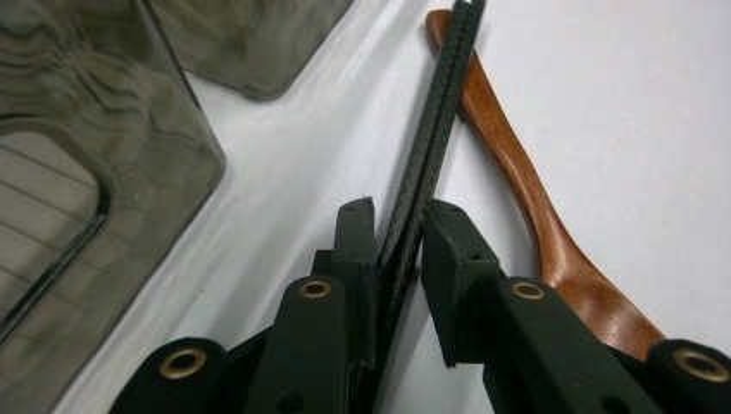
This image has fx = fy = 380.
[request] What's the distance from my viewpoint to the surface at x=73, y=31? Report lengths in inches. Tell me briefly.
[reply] The range from the camera to the surface at x=73, y=31 is 2.5 in.
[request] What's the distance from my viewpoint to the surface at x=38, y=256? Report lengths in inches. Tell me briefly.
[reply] The range from the camera to the surface at x=38, y=256 is 4.3 in.
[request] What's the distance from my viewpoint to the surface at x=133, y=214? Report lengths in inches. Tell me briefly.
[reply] The range from the camera to the surface at x=133, y=214 is 3.6 in.
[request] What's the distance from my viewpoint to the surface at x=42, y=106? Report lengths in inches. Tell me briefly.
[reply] The range from the camera to the surface at x=42, y=106 is 2.4 in.
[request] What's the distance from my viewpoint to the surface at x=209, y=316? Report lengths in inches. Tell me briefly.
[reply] The range from the camera to the surface at x=209, y=316 is 4.1 in.
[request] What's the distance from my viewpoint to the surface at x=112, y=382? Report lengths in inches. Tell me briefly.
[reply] The range from the camera to the surface at x=112, y=382 is 3.8 in.
